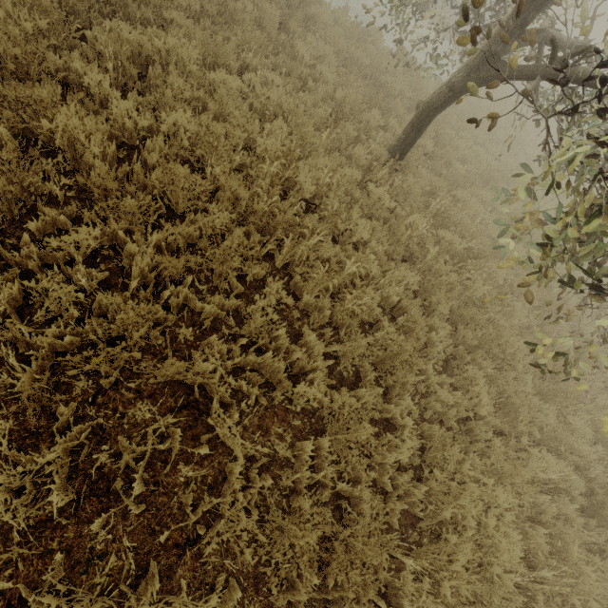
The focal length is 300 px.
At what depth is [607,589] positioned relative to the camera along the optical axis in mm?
3789

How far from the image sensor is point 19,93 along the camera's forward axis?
11.0 ft

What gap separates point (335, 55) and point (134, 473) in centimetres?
1026

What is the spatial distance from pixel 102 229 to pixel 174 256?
75 cm

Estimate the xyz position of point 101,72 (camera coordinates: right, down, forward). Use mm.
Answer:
(-2752, -3139, 4125)

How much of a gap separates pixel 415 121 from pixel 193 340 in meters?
6.00

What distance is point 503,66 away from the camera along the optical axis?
4.73 metres

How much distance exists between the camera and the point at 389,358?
13.7 feet

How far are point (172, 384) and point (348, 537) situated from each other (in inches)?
90.7

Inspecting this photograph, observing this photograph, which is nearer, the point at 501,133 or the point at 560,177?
the point at 560,177

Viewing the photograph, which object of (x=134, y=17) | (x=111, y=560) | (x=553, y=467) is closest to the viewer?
(x=111, y=560)

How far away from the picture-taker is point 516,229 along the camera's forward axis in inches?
166

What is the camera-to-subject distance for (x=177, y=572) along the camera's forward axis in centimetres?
244

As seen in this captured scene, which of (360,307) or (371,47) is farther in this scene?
(371,47)

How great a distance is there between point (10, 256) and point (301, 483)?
11.3 ft

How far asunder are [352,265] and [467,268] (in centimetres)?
260

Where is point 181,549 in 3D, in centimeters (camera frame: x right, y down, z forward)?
(-101, 203, 252)

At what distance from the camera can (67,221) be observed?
124 inches

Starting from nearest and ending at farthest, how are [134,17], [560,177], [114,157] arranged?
1. [560,177]
2. [114,157]
3. [134,17]

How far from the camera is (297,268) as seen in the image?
4.03 meters

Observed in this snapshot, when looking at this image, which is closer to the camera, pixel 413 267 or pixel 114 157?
pixel 114 157

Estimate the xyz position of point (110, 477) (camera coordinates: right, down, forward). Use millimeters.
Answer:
(-1602, 1437, 2520)

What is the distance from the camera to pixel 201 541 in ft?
8.52
